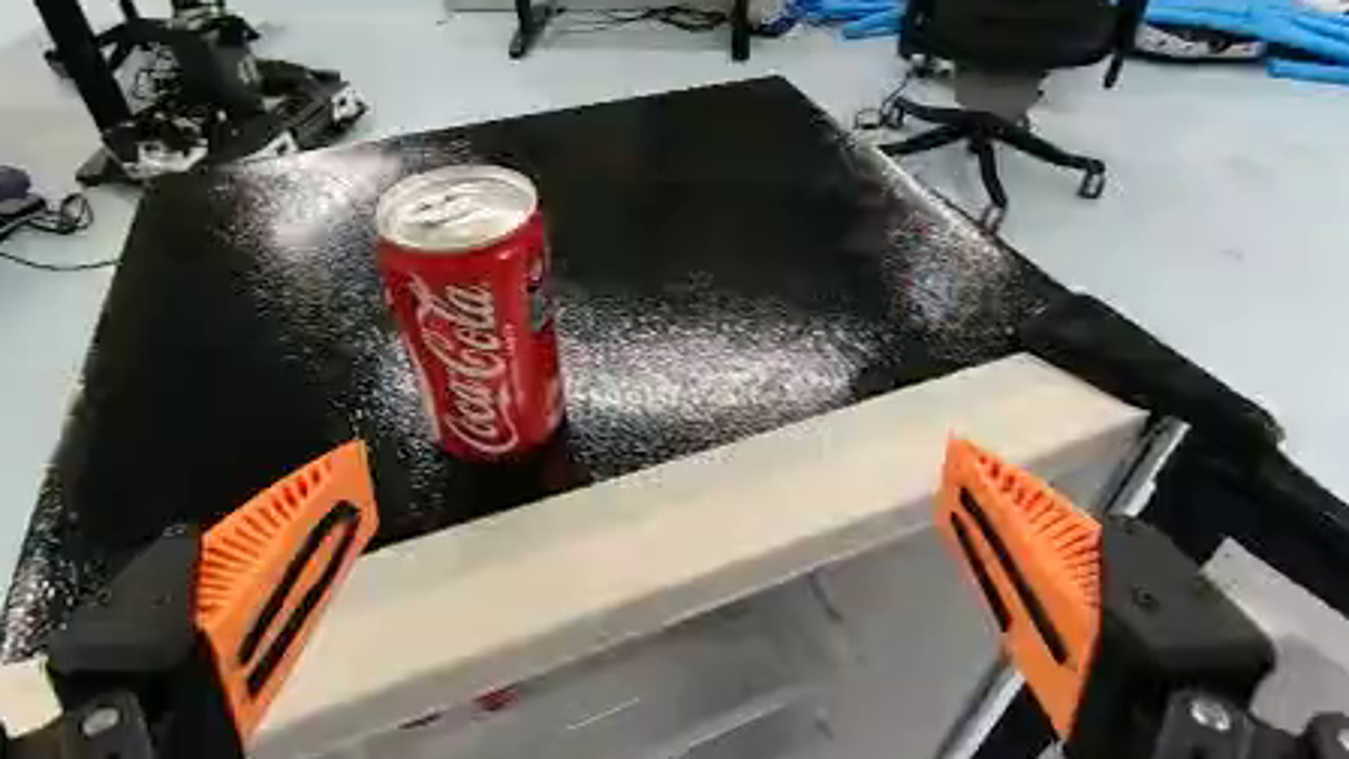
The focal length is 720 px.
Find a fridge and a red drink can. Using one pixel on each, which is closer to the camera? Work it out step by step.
Fridge: at (682, 227), depth ~ 41.8 cm
Red drink can: at (465, 326), depth ~ 24.2 cm
Depths: 24.2 < 41.8
Answer: red drink can
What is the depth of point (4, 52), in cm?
299.7
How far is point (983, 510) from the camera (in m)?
0.15
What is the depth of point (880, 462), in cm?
28.3
